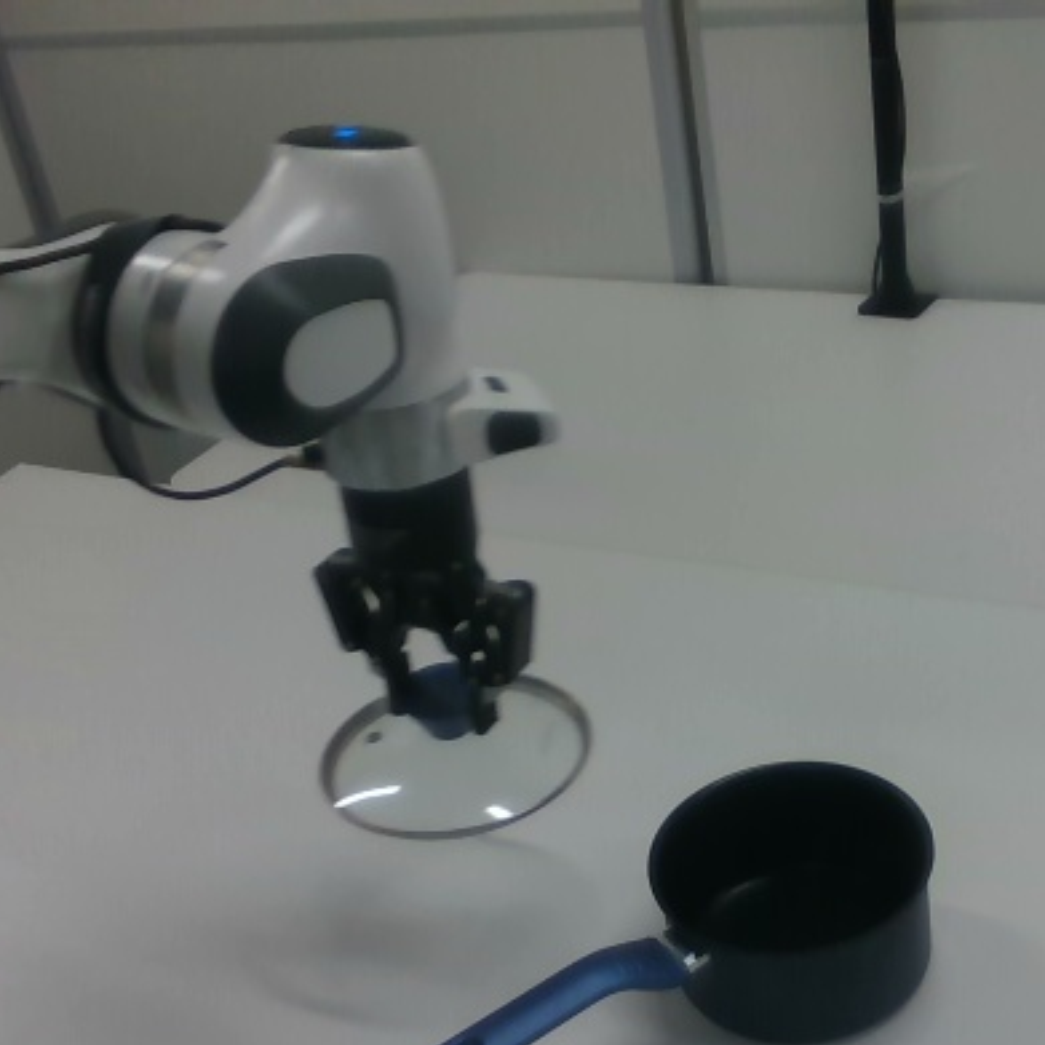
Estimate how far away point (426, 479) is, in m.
0.89
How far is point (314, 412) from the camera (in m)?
0.77
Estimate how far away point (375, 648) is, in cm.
97.9
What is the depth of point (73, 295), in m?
0.78
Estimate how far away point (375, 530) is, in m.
0.89
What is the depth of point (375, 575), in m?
0.95
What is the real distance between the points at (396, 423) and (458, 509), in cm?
7.2
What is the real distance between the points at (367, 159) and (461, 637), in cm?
28.1
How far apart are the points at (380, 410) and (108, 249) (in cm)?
15.2
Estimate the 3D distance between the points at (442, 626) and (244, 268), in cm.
25.8
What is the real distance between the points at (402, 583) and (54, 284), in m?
0.25
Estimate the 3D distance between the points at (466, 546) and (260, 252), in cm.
21.9
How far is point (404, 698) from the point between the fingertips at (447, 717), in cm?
3.0
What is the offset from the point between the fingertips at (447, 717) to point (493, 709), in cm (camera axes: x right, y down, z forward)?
3.1, -0.6, -3.1
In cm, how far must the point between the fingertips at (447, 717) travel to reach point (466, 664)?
6.2
